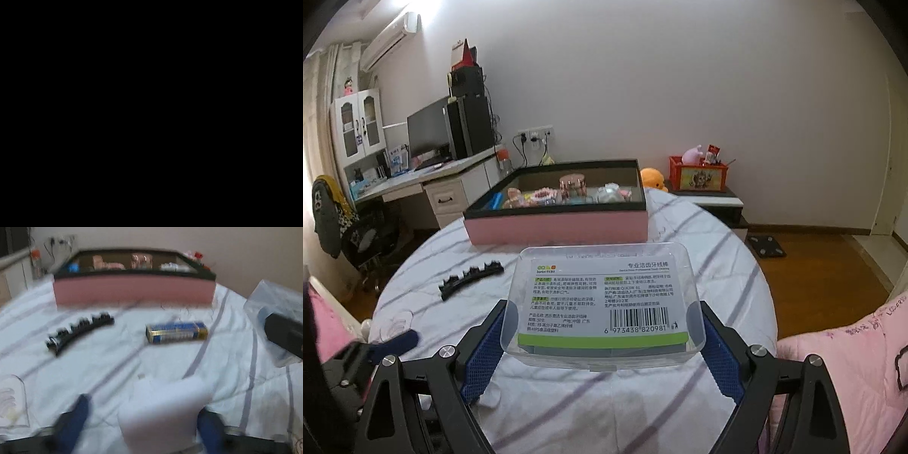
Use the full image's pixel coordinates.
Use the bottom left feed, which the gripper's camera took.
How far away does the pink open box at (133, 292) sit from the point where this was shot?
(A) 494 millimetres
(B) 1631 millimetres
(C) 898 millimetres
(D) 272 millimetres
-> D
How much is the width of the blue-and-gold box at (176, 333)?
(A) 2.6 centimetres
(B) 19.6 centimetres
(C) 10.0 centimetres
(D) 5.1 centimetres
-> A
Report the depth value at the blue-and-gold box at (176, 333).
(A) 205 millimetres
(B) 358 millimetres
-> A
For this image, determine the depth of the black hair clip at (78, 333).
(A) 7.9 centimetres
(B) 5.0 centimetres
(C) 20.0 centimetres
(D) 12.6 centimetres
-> C
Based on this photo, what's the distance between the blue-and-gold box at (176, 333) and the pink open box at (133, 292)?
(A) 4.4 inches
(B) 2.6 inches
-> A
